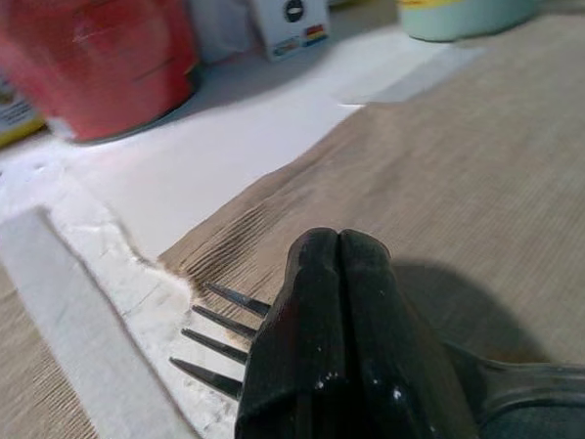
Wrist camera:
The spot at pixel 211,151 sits 20 centimeters from the camera.
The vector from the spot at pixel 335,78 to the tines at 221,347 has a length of 17 centimeters.
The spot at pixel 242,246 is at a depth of 14 centimeters.
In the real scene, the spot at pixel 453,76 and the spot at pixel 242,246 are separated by 14 centimeters, point to point.
